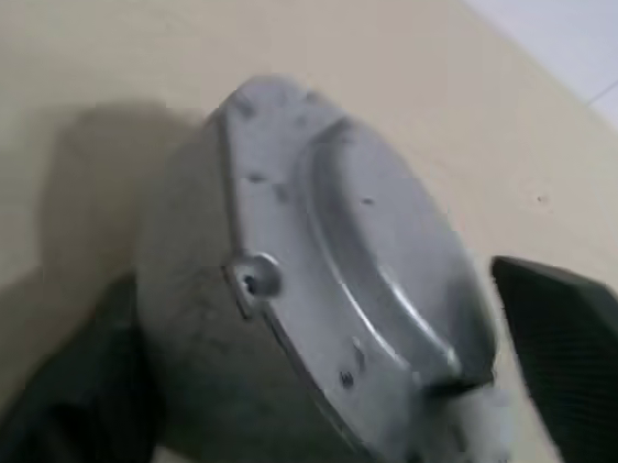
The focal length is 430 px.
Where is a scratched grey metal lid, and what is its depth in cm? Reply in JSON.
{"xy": [352, 263], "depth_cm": 6.9}
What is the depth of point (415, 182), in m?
0.102
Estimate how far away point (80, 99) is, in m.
0.113
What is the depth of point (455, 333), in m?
0.075
